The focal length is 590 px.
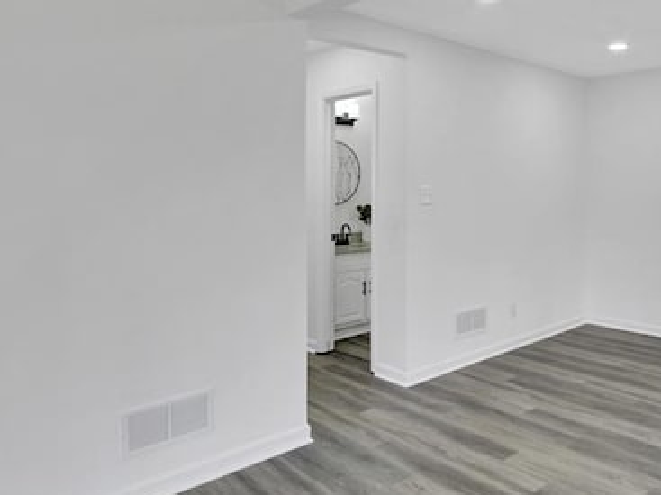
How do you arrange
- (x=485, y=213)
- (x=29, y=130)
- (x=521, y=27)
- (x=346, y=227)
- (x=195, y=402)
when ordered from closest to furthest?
(x=29, y=130)
(x=195, y=402)
(x=521, y=27)
(x=485, y=213)
(x=346, y=227)

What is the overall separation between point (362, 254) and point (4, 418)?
11.3 ft

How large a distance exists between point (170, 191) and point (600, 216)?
4.40 m

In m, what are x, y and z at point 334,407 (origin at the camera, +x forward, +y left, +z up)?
(3.93, -0.04, -1.02)

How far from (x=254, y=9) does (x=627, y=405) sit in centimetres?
328

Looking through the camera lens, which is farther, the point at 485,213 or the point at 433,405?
the point at 485,213

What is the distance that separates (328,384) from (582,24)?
3085mm

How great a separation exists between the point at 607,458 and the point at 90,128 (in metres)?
2.96

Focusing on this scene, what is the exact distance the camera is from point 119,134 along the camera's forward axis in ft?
8.91

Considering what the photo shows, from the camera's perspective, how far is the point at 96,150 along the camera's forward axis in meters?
2.67

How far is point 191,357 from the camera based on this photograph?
118 inches

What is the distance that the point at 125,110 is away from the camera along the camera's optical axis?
8.92 feet

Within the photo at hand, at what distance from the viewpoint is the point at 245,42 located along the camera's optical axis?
9.90 ft

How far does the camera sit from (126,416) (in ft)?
9.33

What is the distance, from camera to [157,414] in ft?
9.60

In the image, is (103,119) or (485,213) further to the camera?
(485,213)

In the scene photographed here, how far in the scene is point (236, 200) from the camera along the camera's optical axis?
306cm

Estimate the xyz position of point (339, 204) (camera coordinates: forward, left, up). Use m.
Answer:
(5.82, -0.11, 0.43)

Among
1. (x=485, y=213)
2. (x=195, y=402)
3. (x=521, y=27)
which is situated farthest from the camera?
(x=485, y=213)

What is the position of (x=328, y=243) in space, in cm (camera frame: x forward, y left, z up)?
(514, 0, 4)

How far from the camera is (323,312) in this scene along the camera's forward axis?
518cm

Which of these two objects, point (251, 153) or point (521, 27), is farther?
point (521, 27)

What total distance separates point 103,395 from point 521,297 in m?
3.51
